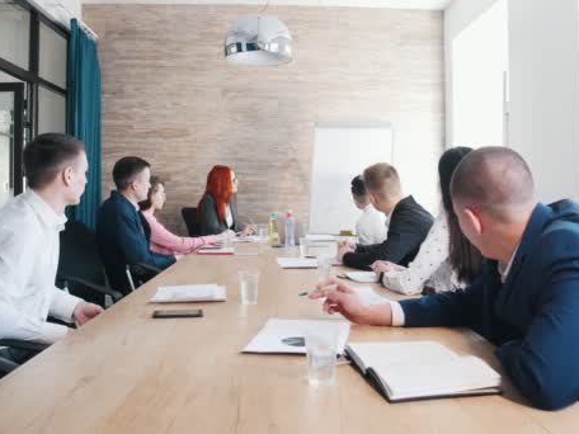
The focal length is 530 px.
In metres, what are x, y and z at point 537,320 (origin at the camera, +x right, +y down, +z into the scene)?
(0.45, 0.19, 0.94)

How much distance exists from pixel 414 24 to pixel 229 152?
2.51 metres

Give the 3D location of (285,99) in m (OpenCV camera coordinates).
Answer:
(-0.05, -1.30, 5.88)

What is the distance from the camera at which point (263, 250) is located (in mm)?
3537

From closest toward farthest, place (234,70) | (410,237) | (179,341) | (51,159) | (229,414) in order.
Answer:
1. (229,414)
2. (179,341)
3. (51,159)
4. (410,237)
5. (234,70)

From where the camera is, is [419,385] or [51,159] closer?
[419,385]

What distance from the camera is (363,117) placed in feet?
19.3

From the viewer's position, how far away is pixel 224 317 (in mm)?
1568

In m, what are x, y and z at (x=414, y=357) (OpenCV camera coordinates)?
(0.27, 0.30, 1.12)

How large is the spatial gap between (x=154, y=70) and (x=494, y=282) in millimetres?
5234

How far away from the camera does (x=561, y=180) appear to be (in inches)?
143

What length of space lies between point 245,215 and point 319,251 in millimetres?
2602

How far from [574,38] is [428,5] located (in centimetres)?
263

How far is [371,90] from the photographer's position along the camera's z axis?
5.86m

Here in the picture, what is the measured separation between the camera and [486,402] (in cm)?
92

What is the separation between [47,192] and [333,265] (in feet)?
4.64

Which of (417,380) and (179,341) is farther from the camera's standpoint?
(179,341)

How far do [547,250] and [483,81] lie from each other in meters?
5.10

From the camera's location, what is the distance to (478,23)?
5076 mm

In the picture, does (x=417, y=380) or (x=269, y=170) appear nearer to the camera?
(x=417, y=380)

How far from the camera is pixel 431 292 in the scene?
2.22 meters

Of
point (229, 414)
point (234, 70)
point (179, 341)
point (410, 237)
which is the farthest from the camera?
point (234, 70)

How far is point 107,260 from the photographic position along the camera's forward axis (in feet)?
10.9
